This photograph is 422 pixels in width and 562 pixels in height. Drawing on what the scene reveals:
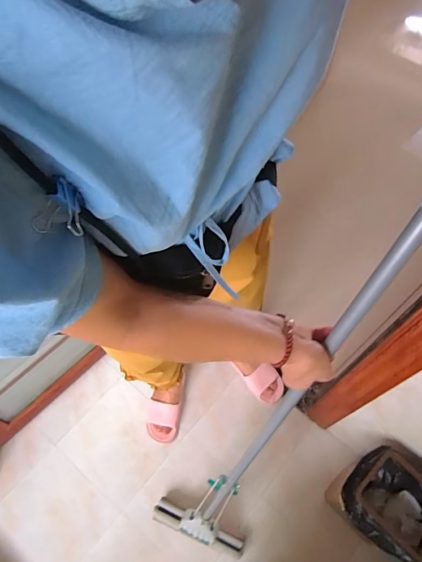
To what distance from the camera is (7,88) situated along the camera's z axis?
17.5 centimetres

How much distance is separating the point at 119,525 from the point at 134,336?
991 millimetres

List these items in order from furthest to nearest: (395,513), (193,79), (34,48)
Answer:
(395,513)
(193,79)
(34,48)

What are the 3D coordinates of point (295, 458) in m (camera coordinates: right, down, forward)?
(0.273, 0.579, 1.164)

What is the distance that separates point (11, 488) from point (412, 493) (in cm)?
113.6

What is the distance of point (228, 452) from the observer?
1.19 metres

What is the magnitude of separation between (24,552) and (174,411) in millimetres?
559

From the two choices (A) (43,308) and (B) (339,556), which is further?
(B) (339,556)

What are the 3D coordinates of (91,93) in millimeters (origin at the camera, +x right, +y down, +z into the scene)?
(-53, -81, 181)

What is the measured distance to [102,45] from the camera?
0.16 m

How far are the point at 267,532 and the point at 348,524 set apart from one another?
24.2 cm

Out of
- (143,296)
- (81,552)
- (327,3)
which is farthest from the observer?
(81,552)

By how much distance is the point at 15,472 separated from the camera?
3.642 ft

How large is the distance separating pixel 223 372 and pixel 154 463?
37.8 centimetres

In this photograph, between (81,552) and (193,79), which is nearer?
(193,79)

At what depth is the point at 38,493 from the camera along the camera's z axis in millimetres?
1083

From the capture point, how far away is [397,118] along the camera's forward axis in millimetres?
1982

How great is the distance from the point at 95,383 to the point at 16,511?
425mm

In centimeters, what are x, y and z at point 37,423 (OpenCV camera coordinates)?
(-55.1, 45.9, 118.1)

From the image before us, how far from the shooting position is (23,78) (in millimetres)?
173

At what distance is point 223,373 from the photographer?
4.354 ft

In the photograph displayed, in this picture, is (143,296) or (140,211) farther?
(143,296)

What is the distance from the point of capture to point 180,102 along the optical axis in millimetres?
192
